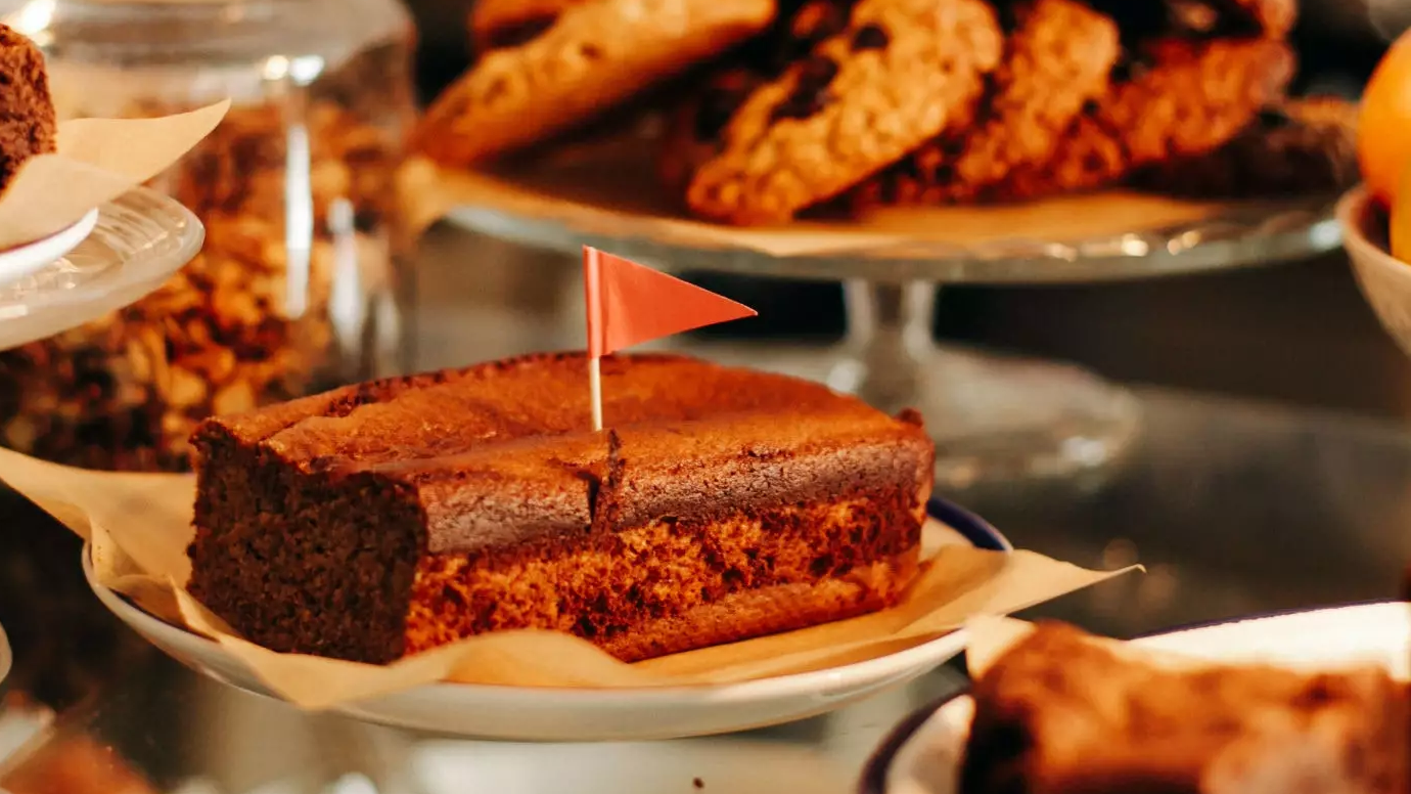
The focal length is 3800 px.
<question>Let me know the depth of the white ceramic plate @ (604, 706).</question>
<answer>About 36.9 inches</answer>
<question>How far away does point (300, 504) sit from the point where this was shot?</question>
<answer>About 38.6 inches</answer>
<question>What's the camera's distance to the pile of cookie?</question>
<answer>About 46.8 inches</answer>
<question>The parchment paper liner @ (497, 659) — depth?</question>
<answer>About 37.3 inches</answer>
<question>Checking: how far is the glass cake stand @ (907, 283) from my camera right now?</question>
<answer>About 48.7 inches</answer>
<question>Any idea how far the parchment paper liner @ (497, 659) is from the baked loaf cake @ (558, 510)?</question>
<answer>About 2.0 inches</answer>
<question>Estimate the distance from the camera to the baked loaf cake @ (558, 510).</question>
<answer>About 38.6 inches</answer>
